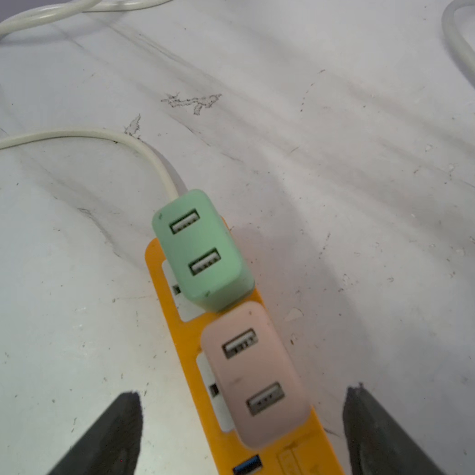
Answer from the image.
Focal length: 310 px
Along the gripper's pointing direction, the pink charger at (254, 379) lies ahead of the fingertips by 0.009 metres.
